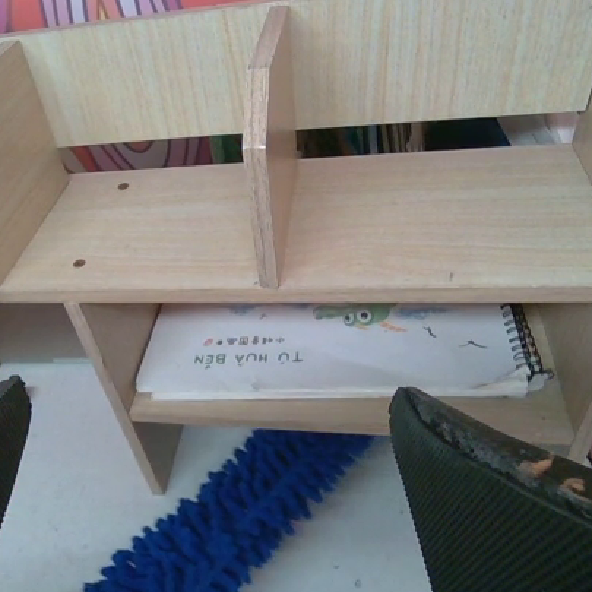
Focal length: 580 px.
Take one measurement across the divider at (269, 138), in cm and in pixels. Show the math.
True span ≈ 14.6 cm
Edge pixels: (263, 25), (277, 287)
Span in pixels = √((277 - 263)² + (287 - 25)²) = 262 px
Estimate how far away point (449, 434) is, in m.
0.11
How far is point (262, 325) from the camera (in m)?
0.47
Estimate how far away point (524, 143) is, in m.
0.43
